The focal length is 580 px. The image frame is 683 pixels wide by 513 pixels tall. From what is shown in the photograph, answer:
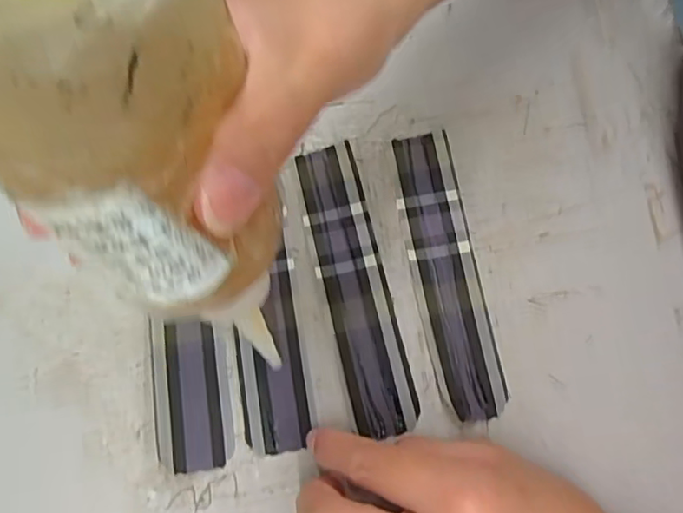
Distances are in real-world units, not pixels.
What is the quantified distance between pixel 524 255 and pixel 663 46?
14.6 cm

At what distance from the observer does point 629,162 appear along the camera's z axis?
287mm

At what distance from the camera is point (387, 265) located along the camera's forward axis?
278mm

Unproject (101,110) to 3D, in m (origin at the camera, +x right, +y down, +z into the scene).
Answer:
(-0.046, -0.028, 0.116)

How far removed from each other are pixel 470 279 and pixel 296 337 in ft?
0.28

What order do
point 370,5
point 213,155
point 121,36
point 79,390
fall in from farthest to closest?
point 79,390, point 370,5, point 213,155, point 121,36

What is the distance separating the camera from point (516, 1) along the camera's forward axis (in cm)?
31.7

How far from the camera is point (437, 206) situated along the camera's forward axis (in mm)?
285

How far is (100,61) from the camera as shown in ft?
0.36

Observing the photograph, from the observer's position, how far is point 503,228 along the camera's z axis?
10.97 inches

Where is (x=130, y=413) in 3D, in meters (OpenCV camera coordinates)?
(-0.092, 0.069, 0.260)

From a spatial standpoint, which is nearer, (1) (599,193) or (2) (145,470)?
(2) (145,470)

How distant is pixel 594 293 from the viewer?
265mm

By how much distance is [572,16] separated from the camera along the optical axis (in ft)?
1.03

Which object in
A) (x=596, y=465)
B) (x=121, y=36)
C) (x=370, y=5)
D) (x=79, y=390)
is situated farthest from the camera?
(x=79, y=390)

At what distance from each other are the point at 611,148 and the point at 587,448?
15.0 centimetres

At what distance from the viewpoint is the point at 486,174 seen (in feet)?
0.95

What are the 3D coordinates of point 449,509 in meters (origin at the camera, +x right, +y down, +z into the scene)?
(0.036, 0.084, 0.187)

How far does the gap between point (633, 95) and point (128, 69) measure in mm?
271

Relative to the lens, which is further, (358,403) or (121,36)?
(358,403)

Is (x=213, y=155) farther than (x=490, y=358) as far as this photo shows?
No

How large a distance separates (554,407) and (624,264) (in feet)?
0.26

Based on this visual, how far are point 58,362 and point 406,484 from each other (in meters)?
0.17
